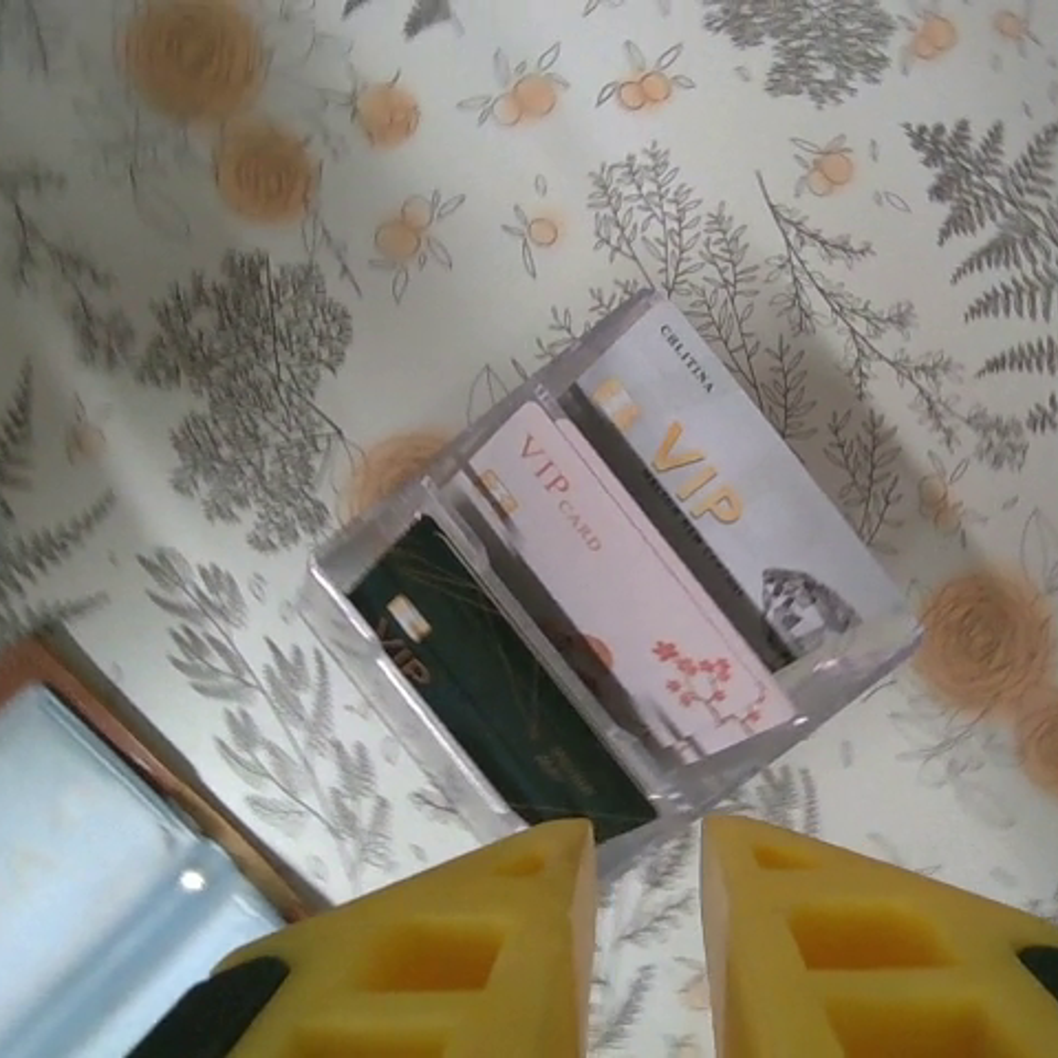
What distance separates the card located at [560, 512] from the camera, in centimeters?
20.1 cm.
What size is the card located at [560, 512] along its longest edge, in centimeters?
9.1 cm.
